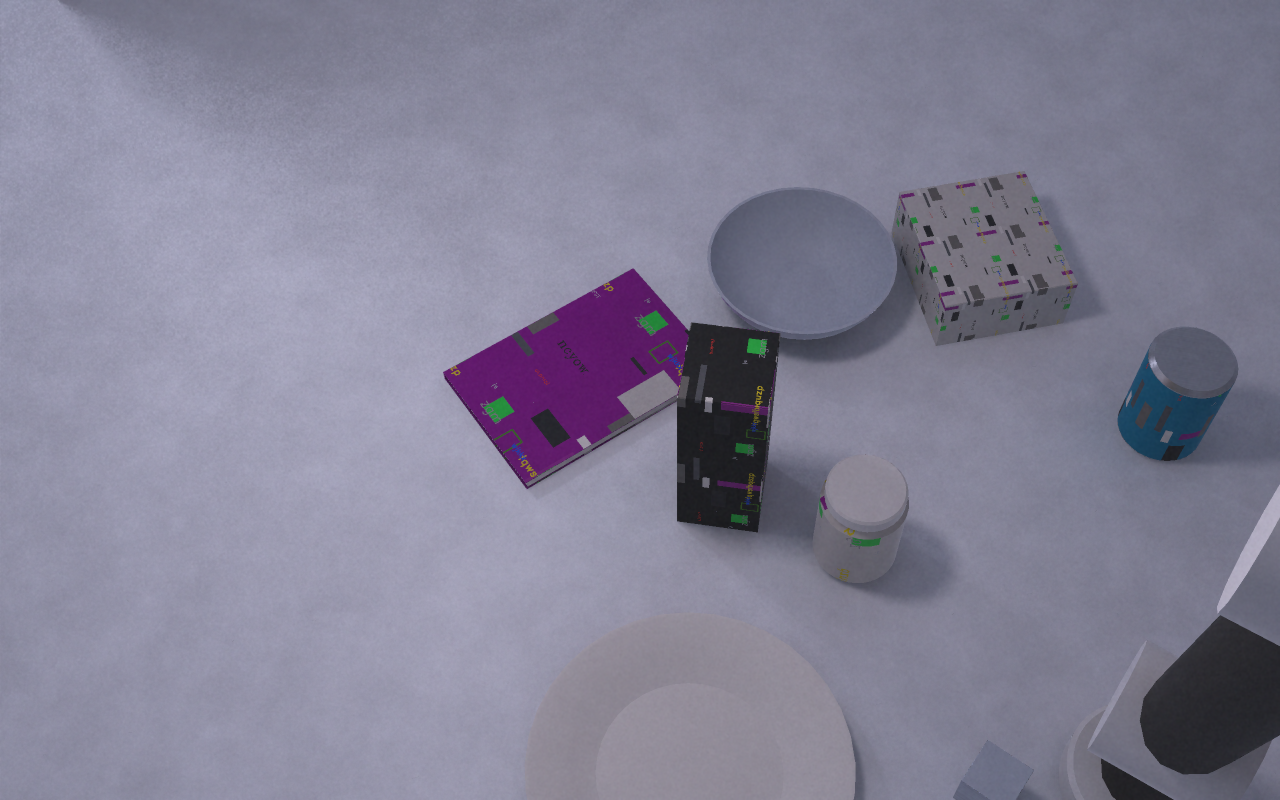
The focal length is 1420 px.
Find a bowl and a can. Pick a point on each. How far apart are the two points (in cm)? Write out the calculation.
Bowl: at (802, 262), depth ≈ 139.9 cm
Can: at (1177, 393), depth ≈ 118.3 cm
Offset across the image ≈ 31.6 cm
Depth offset = 139.9 - 118.3 = 21.6 cm
Distance = √(offset across the image² + depth offset²) = √(31.6² + 21.6²) = 38.3 cm
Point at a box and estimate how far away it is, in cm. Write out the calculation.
Position in the image: (725, 425)
Opposite edges: (677, 422), (770, 431)
Size in the image = √((770 - 677)² + (431 - 422)²) = 93 px
Actual size ≈ 7.3 cm
Distance = focal length × actual size / size in the image = 1420 × 7.3 / 93 = 111.5 cm
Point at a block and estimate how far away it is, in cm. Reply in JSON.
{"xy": [993, 776], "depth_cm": 107.2}
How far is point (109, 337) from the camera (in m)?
1.37
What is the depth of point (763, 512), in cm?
124.9
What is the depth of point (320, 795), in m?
1.12
